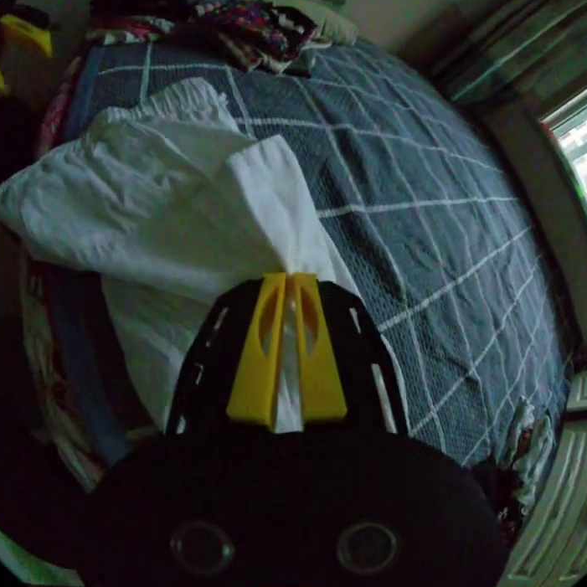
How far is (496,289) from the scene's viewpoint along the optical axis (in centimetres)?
71.0

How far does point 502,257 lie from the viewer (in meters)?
0.811

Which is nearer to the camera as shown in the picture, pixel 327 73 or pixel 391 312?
pixel 391 312

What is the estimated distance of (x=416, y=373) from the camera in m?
0.453

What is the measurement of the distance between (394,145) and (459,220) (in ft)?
1.135

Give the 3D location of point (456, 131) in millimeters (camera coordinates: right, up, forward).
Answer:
(1000, 974, 1005)

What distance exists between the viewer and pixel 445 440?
1.477 feet

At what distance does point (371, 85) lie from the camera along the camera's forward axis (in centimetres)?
69.4

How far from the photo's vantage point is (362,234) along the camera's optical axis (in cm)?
46.4

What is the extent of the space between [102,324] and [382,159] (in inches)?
28.24

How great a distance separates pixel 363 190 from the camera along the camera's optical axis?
1.628ft

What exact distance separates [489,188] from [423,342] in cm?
115.4

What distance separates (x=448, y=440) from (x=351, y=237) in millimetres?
560

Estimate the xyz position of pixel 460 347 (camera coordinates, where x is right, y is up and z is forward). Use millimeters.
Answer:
(456, -155, 538)

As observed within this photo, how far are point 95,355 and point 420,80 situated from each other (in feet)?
7.020

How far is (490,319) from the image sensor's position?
2.097 ft

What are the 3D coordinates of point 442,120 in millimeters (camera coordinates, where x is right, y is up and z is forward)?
(852, 974, 944)

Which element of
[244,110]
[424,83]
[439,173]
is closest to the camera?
[244,110]

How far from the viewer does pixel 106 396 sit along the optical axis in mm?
232

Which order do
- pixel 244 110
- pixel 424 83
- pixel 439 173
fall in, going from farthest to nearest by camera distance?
pixel 424 83 → pixel 439 173 → pixel 244 110

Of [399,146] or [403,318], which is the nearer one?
[403,318]

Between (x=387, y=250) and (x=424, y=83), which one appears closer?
(x=387, y=250)

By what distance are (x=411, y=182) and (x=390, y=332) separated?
1.495 feet
